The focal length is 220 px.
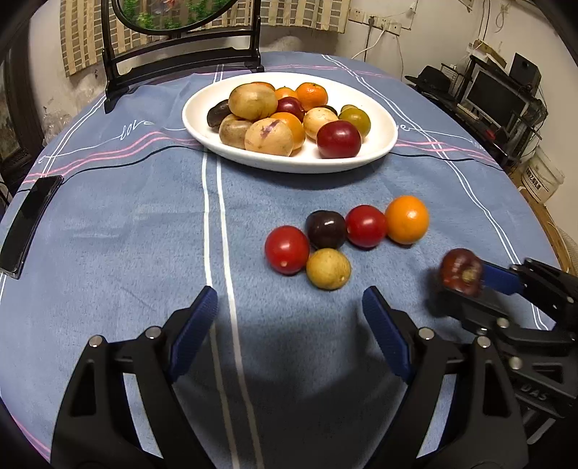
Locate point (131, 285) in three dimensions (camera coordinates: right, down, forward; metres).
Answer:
(-0.109, 0.039, 0.122)

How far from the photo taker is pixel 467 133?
0.347 metres

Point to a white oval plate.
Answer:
(383, 144)

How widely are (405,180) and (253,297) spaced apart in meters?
0.191

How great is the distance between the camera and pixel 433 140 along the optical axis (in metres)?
0.272

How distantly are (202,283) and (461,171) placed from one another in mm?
340

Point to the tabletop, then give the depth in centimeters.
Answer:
[108, 223], 14.8 centimeters

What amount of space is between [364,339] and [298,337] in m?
0.041

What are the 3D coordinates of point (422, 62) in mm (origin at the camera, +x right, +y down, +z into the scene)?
(851, -1058, 916)

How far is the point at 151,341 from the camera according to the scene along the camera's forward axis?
0.210 ft

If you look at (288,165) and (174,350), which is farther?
(288,165)

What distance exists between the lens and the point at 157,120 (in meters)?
0.247

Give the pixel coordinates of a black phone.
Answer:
[31, 220]

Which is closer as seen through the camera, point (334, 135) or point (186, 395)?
point (186, 395)

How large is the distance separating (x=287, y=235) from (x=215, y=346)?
0.258ft

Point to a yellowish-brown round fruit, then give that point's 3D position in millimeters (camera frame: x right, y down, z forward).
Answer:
(328,268), at (22, 23, 123)

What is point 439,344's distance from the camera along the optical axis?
0.062 meters

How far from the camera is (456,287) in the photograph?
0.344ft

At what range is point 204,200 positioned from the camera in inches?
6.76

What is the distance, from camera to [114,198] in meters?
0.163

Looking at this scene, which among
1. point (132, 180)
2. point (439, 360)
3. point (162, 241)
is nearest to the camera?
point (439, 360)
